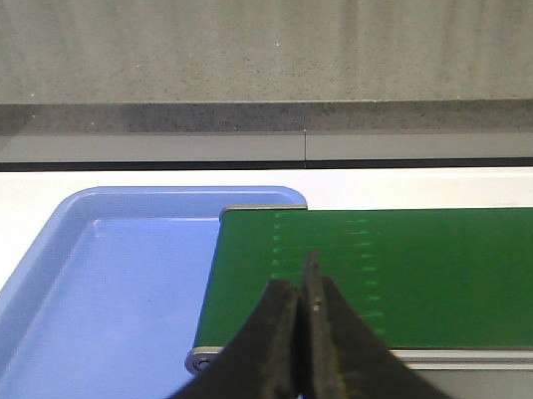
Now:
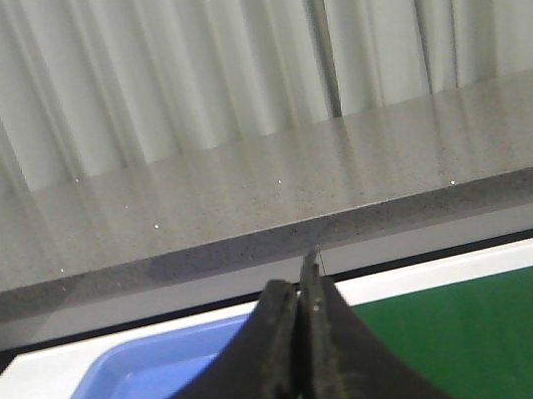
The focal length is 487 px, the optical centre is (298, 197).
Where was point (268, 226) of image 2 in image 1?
[259, 99]
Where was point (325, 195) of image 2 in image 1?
[324, 76]
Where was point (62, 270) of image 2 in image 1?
[32, 94]
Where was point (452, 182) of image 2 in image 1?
[458, 96]
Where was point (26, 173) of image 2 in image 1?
out of view
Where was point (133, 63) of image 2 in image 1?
out of view
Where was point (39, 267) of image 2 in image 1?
[6, 84]
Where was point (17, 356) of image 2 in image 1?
out of view
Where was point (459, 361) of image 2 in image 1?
[423, 290]
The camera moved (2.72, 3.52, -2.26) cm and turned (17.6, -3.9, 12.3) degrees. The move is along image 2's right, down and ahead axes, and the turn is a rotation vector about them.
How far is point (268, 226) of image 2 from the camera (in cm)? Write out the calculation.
Match in image 1: (259, 99)
Lens distortion: small
Corrected for the turn = (259, 99) rotated by (-17.6, 3.9, -12.3) degrees = (289, 256)
Disparity in y = 256 - 226 = 30 px
Pixels from centre = 256 - 197 = 59 px
Depth = (focal length * move down - pixels from centre * move ahead) / disparity = (487 * 3.52 - 59 * (-2.26)) / 30 = (1714.24 - (-133.34)) / 30 = 1847.58 / 30 = 61.6 cm
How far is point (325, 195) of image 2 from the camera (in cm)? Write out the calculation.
Match in image 1: (324, 76)
Lens distortion: small
Corrected for the turn = (324, 76) rotated by (-17.6, 3.9, -12.3) degrees = (346, 221)
Disparity in y = 221 - 195 = 26 px
Pixels from centre = 221 - 197 = 24 px
Depth = (focal length * move down - pixels from centre * move ahead) / disparity = (487 * 3.52 - 24 * (-2.26)) / 26 = (1714.24 - (-54.24)) / 26 = 1768.48 / 26 = 68.0 cm
